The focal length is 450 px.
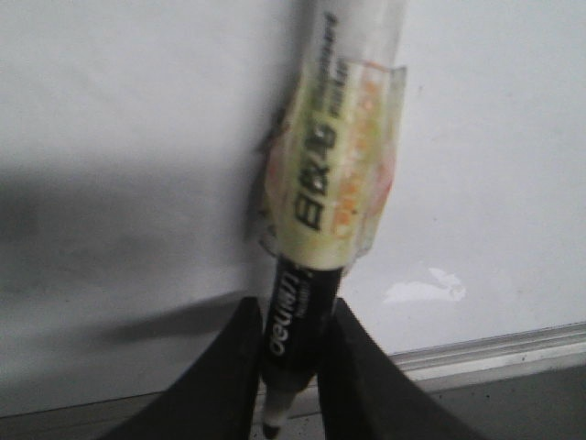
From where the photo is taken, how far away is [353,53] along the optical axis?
7.4 cm

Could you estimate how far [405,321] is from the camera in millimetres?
149

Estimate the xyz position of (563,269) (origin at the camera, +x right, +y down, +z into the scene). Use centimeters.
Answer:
(8.9, 2.3, 15.0)

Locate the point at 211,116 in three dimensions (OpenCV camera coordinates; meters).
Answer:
(-0.018, -0.019, 0.101)

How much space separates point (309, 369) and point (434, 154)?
61 millimetres

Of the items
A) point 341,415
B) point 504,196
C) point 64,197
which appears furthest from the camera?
point 504,196

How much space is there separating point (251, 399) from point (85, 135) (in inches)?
2.55

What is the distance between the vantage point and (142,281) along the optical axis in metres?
0.120

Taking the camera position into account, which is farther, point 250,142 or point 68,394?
point 68,394

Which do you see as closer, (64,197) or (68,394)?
(64,197)

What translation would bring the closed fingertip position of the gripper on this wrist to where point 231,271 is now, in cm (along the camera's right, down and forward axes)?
(-1.7, -1.4, 0.7)

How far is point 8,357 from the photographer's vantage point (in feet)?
0.415

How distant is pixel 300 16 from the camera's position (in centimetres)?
9.2

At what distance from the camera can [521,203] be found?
131mm

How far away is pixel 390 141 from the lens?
0.094 meters

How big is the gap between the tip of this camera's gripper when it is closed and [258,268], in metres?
0.019

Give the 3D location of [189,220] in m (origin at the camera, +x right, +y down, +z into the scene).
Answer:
(-0.026, 0.005, 0.114)

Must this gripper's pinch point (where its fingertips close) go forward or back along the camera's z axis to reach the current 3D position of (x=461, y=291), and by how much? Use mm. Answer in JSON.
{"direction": "forward", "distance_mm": 30}

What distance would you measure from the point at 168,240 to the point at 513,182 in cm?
9.5

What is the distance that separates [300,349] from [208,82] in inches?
2.41

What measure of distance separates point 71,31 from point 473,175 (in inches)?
3.97

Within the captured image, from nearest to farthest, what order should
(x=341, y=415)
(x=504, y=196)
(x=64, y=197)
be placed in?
1. (x=341, y=415)
2. (x=64, y=197)
3. (x=504, y=196)

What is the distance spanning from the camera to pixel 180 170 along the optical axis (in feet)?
0.351

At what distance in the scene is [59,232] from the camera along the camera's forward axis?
10.8 centimetres

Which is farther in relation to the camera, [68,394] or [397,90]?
[68,394]

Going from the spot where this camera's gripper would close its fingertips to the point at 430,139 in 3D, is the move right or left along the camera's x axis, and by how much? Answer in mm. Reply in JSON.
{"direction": "right", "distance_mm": 35}

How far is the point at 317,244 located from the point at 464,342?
100 millimetres
